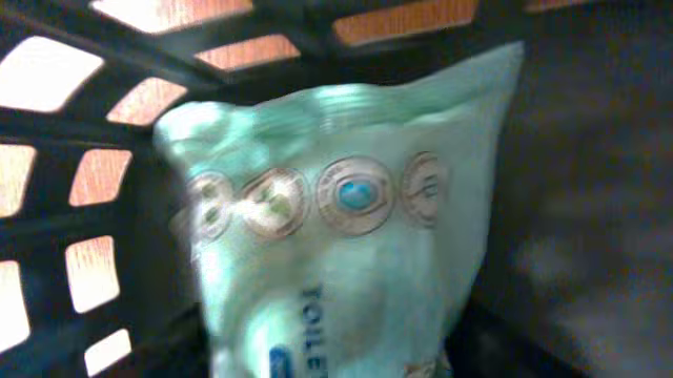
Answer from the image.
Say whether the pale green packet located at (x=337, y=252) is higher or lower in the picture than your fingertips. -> higher
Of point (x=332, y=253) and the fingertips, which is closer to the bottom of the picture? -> the fingertips
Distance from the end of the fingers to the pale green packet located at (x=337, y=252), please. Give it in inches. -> ~1.2in
